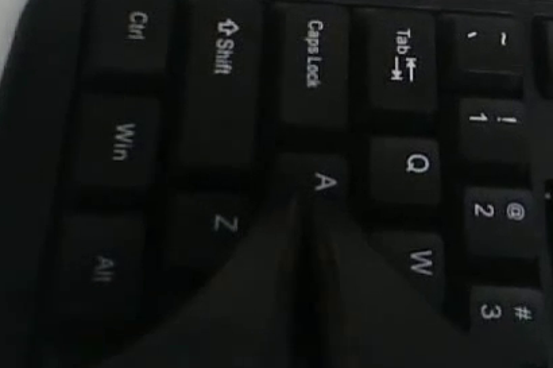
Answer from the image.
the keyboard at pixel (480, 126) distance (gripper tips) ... 0.05 m.
